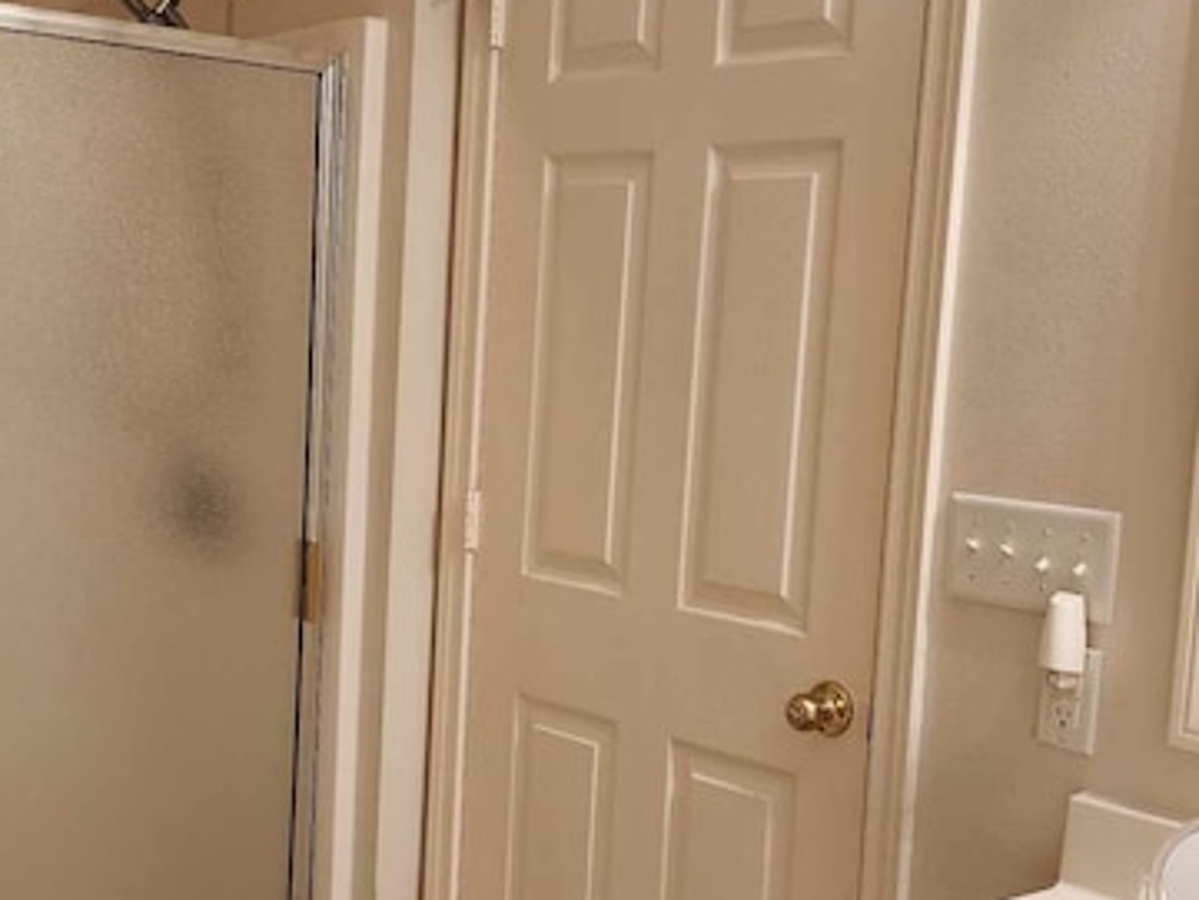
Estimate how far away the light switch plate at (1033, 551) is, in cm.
197.6
